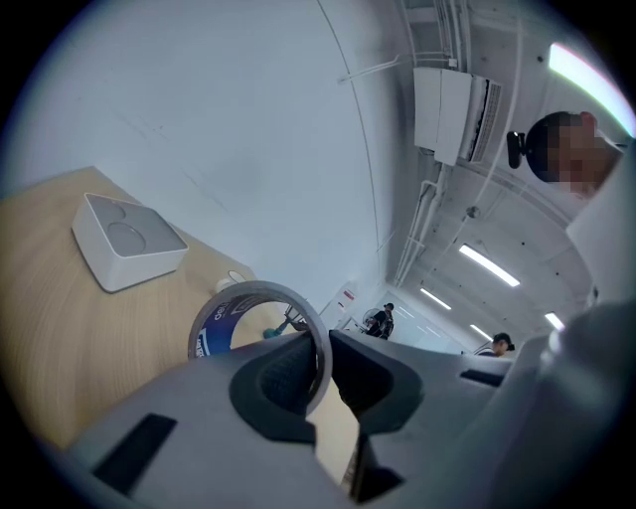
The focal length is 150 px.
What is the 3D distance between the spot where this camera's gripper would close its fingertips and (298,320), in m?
0.41

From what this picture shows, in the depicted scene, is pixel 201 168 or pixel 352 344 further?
pixel 201 168

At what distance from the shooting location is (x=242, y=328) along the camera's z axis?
410 millimetres

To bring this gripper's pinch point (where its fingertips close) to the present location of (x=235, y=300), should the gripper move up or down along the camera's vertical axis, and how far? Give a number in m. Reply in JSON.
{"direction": "up", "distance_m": 0.018}

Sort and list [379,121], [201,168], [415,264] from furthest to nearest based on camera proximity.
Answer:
1. [415,264]
2. [379,121]
3. [201,168]

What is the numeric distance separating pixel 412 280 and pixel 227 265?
5.43 m

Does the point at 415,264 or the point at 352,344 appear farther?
the point at 415,264

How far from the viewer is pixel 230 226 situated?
747mm

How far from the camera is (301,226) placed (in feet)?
3.74

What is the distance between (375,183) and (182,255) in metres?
1.80

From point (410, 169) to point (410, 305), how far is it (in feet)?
13.61

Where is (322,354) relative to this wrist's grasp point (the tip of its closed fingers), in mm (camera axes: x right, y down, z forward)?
(-6, 12, -20)

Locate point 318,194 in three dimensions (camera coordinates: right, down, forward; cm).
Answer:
(-0.2, -47.3, 109.0)

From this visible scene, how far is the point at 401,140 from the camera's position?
148.9 cm

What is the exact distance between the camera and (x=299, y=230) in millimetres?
1151

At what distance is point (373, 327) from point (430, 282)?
2.86 meters

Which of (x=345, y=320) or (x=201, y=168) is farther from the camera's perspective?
(x=345, y=320)

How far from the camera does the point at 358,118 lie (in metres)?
0.92

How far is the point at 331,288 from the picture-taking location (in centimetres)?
221.2

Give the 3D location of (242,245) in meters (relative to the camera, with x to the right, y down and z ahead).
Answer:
(-0.467, -0.070, 0.866)

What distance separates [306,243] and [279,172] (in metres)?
0.63

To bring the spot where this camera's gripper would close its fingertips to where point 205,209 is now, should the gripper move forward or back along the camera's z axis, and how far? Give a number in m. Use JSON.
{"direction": "forward", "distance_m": 0.499}

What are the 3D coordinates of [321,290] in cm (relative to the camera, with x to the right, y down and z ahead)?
(3.7, 46.8, 200.4)

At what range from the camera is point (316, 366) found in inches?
3.53

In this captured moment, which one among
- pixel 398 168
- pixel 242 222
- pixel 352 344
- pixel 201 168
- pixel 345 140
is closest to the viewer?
pixel 352 344

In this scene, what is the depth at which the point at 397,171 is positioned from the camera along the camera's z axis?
1787 mm

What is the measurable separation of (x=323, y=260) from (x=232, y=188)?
3.841 ft
